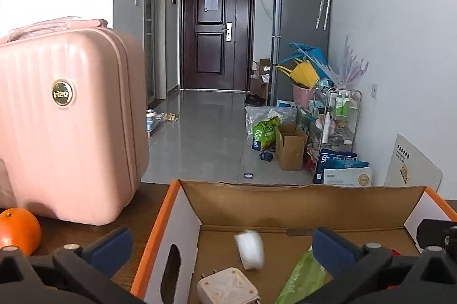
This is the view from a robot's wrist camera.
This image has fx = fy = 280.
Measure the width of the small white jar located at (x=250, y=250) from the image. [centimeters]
2.8cm
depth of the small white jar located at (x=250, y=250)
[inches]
11.4in
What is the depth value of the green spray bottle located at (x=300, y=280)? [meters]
0.237m
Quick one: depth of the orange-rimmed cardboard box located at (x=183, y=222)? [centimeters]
29.1cm
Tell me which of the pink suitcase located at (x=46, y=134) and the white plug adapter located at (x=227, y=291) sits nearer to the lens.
The white plug adapter
